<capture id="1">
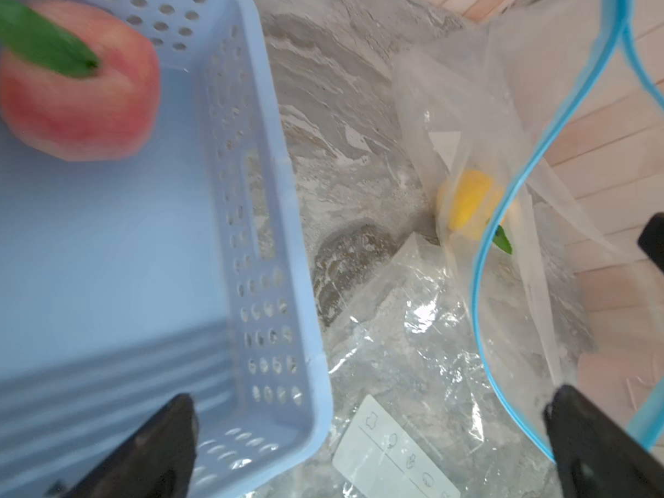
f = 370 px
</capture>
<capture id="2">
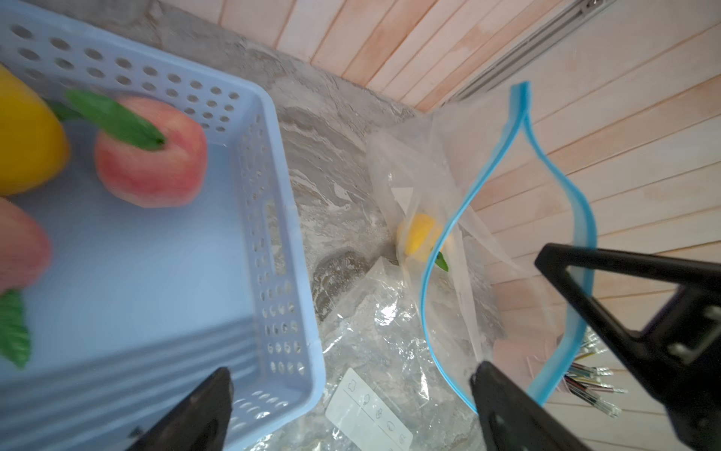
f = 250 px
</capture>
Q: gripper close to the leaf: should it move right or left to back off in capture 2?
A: right
